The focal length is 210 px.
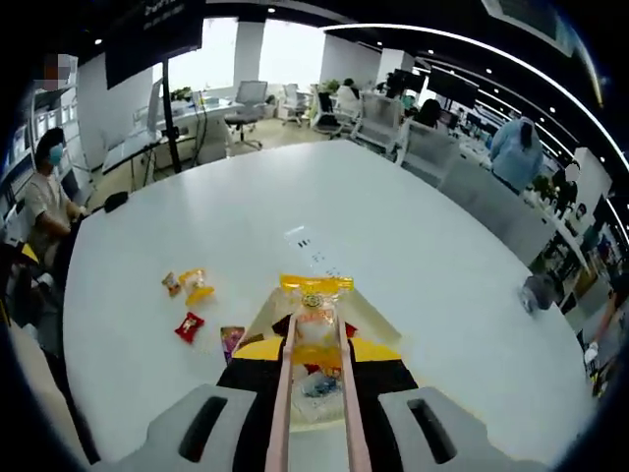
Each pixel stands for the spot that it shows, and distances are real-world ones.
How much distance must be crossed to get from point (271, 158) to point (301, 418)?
0.705 meters

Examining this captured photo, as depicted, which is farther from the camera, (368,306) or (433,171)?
(433,171)

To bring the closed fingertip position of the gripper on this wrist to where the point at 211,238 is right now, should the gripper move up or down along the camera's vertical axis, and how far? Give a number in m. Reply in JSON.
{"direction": "up", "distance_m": 0.064}

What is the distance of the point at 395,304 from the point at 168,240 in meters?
0.457

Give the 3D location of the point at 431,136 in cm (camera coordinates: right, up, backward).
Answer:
(85.7, 80.5, -124.6)

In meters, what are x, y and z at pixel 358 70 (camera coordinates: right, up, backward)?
(1.140, 4.931, -4.333)

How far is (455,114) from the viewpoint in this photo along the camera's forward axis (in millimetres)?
1699

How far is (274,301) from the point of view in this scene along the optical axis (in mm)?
279

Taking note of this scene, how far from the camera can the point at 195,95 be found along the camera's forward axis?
1649 mm

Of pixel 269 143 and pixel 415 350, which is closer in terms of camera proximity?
pixel 415 350

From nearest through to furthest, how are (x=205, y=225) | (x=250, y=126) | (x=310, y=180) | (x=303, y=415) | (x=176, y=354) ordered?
(x=303, y=415) < (x=176, y=354) < (x=205, y=225) < (x=310, y=180) < (x=250, y=126)

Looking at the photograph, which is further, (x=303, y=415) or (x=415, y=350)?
(x=415, y=350)

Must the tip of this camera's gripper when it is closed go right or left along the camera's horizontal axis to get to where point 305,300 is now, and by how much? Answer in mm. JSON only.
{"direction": "left", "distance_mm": 20}

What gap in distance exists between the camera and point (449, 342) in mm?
274

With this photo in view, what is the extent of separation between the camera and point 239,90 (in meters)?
2.128

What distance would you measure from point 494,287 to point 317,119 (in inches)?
87.72

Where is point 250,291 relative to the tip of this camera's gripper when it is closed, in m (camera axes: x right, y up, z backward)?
(-0.118, -0.021, -0.180)

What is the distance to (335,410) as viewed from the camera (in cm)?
18.8

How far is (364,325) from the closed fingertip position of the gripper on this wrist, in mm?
177

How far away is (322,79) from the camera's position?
163.19 inches

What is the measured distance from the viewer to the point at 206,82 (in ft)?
9.039

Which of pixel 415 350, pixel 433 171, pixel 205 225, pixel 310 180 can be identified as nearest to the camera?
pixel 415 350

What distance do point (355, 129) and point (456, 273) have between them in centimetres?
198.3

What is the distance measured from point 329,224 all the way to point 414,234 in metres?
0.209

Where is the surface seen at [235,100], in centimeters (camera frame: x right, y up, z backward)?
(-113.5, 194.6, -219.1)

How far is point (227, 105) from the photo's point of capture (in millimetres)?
1622

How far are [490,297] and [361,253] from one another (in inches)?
13.48
